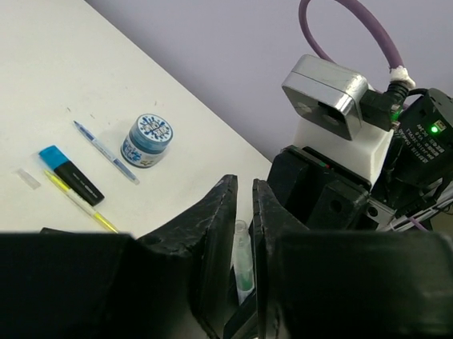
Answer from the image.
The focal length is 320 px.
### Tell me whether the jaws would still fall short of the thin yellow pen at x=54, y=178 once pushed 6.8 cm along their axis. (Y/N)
Y

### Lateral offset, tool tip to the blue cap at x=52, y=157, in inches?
11.1 in left to line up with the blue cap at x=52, y=157.

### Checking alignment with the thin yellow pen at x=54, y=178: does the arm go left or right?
Left.

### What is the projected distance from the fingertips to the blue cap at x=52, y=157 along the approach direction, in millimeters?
About 186 mm.

